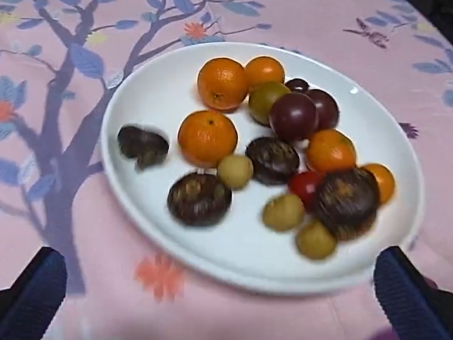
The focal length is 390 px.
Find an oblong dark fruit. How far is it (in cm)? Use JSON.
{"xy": [275, 158], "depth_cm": 28.6}
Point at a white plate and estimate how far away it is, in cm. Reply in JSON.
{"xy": [240, 252], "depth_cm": 24.9}
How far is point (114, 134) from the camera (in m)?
0.27
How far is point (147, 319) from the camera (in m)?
0.21
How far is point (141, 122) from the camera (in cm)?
30.6
